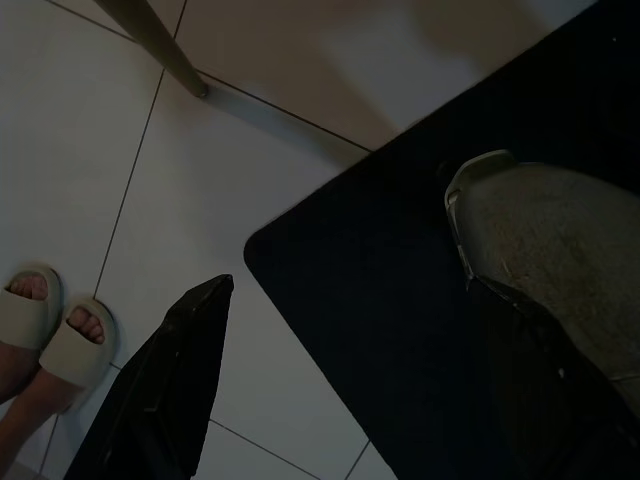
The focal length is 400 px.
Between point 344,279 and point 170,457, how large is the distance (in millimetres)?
468

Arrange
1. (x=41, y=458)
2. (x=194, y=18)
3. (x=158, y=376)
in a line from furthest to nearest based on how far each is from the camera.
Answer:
(x=41, y=458)
(x=194, y=18)
(x=158, y=376)

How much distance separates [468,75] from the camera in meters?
0.47

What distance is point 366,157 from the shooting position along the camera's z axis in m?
0.50

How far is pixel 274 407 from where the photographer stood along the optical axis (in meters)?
0.59

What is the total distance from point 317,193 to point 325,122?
8.9 centimetres

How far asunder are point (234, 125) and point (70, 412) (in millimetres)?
513

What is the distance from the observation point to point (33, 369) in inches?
22.79

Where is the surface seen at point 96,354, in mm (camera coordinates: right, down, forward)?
(-329, 167, 583)

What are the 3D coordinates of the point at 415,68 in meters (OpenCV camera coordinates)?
(0.112, -0.204, 0.471)

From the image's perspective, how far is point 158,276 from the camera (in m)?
0.58

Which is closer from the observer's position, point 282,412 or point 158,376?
point 158,376

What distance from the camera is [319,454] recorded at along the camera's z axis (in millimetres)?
607

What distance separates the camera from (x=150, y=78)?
511 mm

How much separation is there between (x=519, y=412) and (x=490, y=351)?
18 mm

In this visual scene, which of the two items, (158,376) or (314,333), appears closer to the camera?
(158,376)

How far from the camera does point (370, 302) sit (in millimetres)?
539
